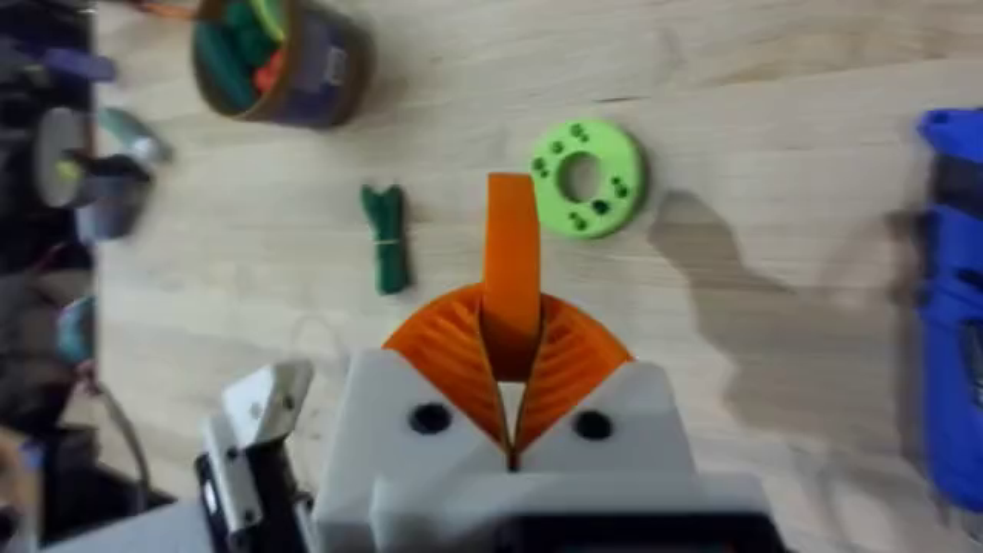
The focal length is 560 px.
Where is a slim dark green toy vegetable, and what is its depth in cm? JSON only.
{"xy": [380, 201], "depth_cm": 50.8}
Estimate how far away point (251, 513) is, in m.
0.345
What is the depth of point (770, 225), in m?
0.363
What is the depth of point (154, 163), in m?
0.728
